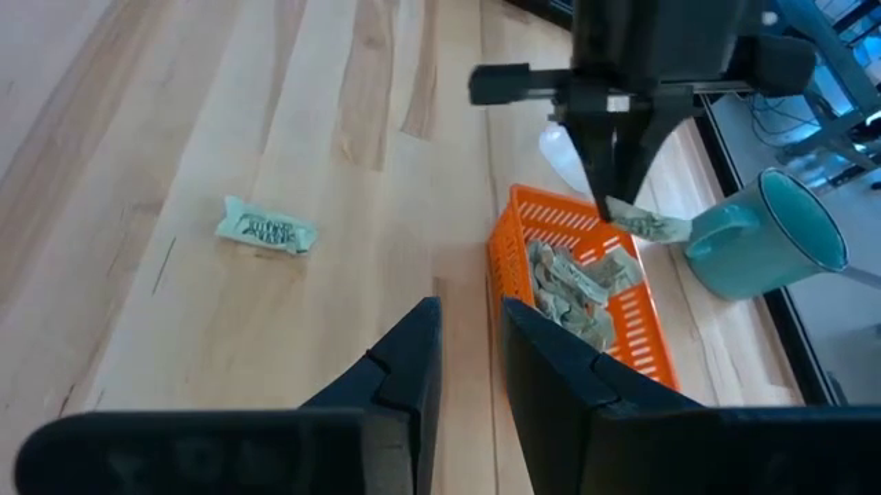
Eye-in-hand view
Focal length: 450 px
Any idea how wide the flatter packet at (252, 226) is?

approximately 2.3 centimetres

What is the longest dimension of the flatter packet at (252, 226)?

approximately 5.5 centimetres

How far away does the flatter packet at (252, 226) sit from the point where this was shot?

approximately 27.6 centimetres

